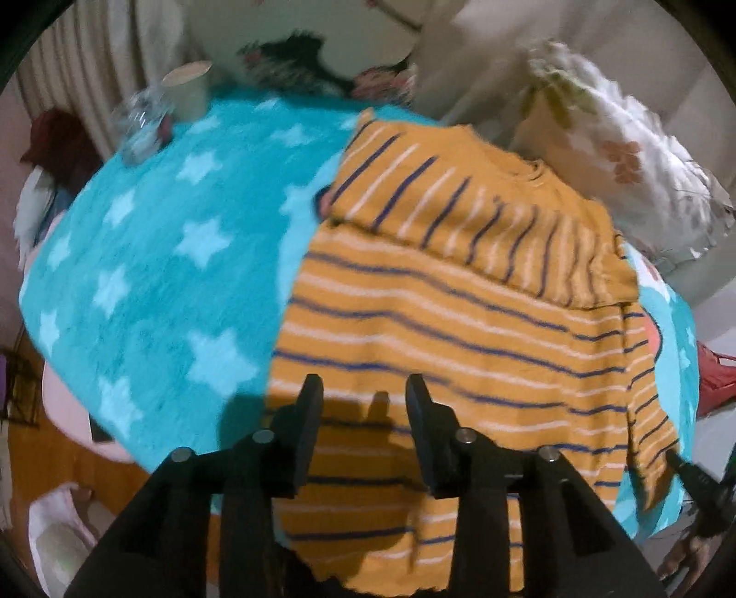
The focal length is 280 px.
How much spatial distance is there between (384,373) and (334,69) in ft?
1.219

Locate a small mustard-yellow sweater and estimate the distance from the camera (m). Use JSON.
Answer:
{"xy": [442, 322], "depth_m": 0.212}

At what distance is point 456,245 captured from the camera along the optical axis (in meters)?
0.234

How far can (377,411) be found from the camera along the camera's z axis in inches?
6.78

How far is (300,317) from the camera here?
0.201m

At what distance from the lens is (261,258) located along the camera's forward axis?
0.732ft

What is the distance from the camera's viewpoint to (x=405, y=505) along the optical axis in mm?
152

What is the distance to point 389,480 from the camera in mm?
159

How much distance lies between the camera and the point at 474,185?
26.4 cm

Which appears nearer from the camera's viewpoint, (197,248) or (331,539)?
(331,539)

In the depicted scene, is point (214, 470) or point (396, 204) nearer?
point (214, 470)

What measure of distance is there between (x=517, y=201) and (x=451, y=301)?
0.181 m

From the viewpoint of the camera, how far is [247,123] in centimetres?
29.6

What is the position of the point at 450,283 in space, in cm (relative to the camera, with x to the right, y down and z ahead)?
(7.1, -2.0, 22.6)

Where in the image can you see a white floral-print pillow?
(612, 152)

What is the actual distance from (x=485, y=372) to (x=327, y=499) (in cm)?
14.8

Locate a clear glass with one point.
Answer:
(140, 124)

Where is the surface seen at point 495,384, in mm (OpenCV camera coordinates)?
(102, 61, 199)

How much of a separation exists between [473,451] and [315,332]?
14.7 centimetres

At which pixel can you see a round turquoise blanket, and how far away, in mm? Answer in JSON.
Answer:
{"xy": [152, 258], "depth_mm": 209}

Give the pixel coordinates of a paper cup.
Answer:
(189,90)

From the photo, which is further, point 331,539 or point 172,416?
point 172,416
